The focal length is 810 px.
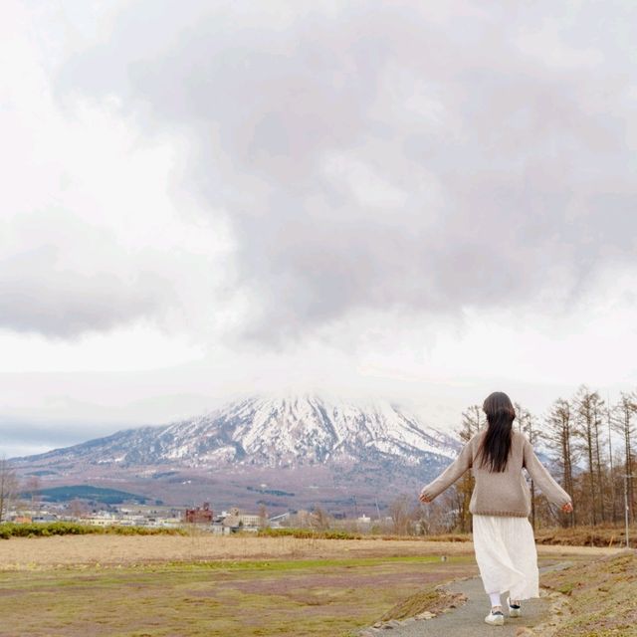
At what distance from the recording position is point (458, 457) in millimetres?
10438

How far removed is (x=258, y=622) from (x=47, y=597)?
8.29 meters

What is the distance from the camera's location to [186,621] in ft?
54.9

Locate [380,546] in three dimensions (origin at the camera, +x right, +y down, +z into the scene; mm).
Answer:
(3921, 14396, 51094)

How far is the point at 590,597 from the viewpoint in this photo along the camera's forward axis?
431 inches

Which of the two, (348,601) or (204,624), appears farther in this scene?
(348,601)

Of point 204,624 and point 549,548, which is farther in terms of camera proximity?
point 549,548

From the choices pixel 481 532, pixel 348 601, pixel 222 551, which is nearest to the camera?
pixel 481 532

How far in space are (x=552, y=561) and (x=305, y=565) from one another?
11301mm

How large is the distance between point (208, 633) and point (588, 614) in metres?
8.16

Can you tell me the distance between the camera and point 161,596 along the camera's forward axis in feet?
71.8

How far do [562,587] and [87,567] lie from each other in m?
26.2

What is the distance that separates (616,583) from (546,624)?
247 cm

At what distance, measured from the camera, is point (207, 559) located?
39.0 meters

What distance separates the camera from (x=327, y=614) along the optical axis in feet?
56.9

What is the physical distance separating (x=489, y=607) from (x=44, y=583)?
18922 millimetres

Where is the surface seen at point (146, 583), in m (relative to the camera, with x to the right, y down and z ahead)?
(-5.51, 8.51, 26.00)

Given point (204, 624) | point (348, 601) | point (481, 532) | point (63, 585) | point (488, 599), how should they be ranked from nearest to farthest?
point (481, 532) < point (488, 599) < point (204, 624) < point (348, 601) < point (63, 585)

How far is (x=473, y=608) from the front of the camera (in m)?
11.7

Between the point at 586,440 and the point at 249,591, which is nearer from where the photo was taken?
the point at 249,591

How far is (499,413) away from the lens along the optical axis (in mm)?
10273

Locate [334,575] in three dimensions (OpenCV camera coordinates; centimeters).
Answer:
(58, 916, 2886)

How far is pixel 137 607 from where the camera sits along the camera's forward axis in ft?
64.0
